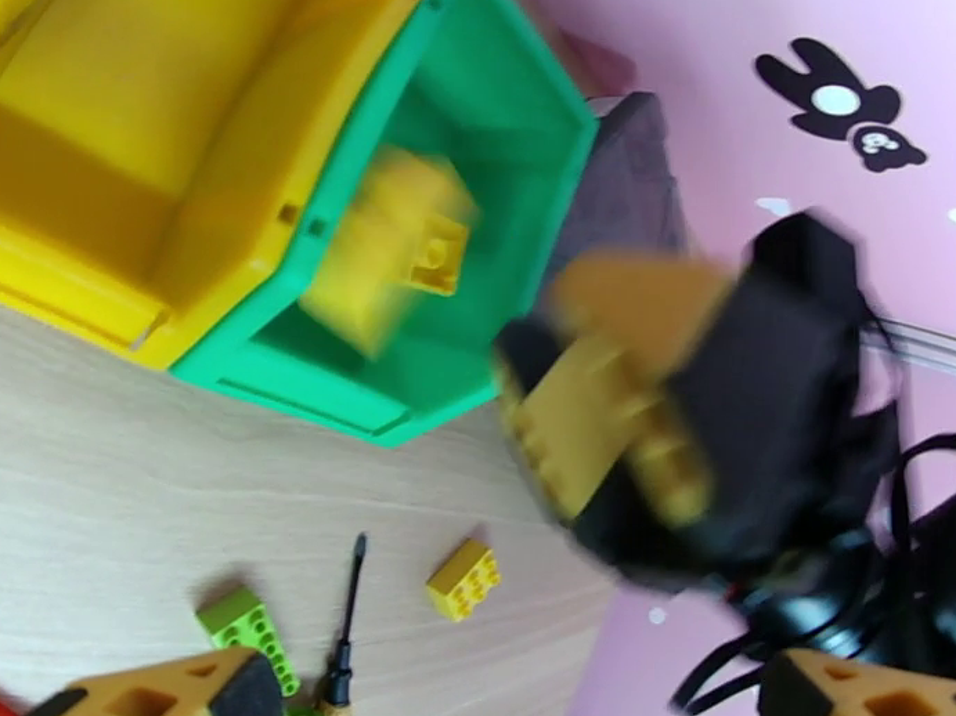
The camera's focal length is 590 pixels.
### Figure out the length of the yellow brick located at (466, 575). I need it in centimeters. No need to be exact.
5 cm

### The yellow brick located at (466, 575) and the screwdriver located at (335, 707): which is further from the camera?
the yellow brick

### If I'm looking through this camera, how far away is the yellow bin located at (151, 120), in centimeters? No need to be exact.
16 cm

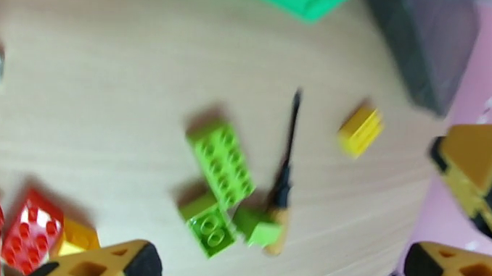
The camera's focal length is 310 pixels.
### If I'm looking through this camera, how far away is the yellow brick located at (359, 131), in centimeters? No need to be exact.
31 cm

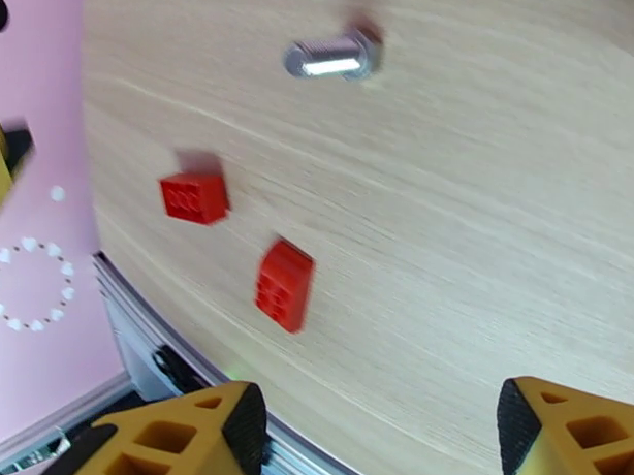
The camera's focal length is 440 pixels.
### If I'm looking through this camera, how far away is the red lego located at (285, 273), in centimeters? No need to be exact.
27 cm

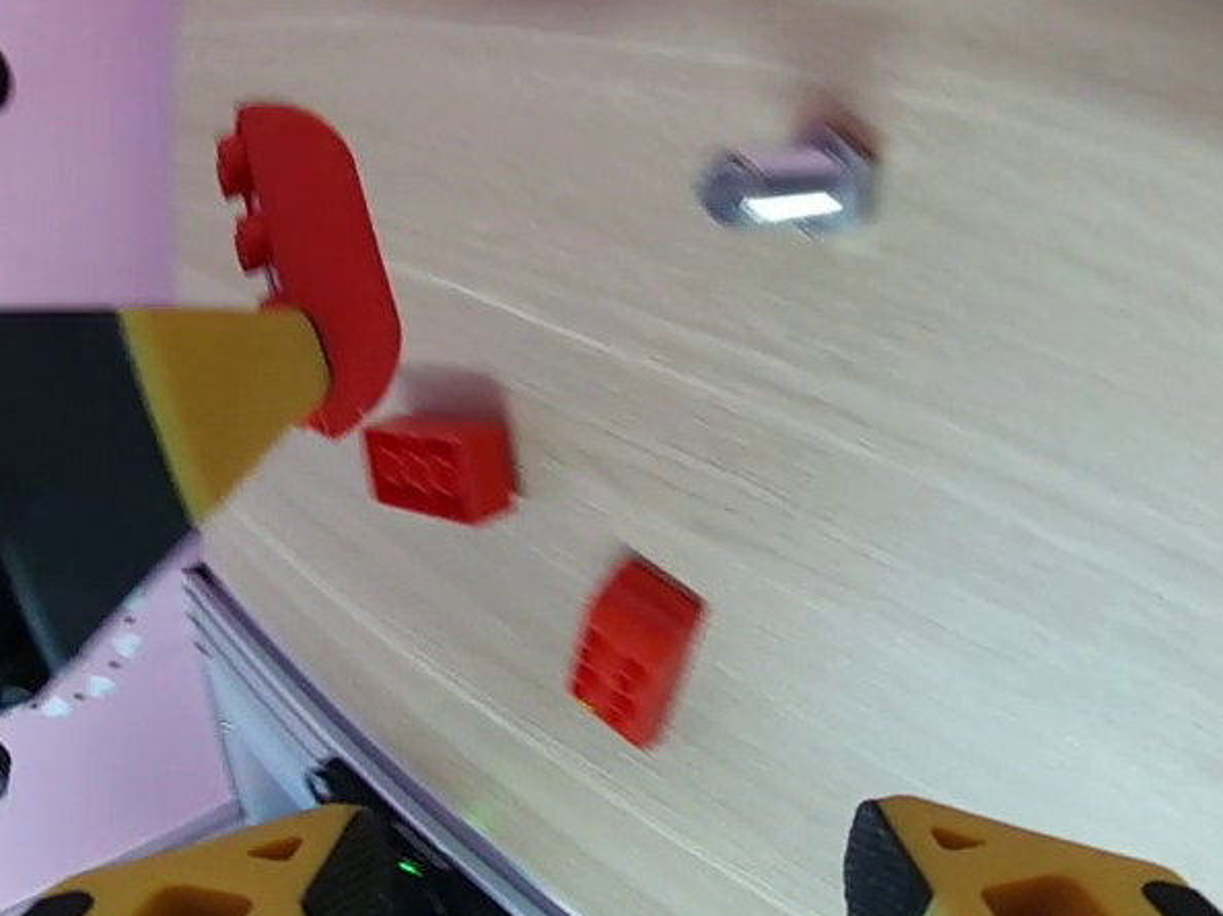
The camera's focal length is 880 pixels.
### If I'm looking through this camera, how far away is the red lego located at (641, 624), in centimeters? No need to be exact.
26 cm

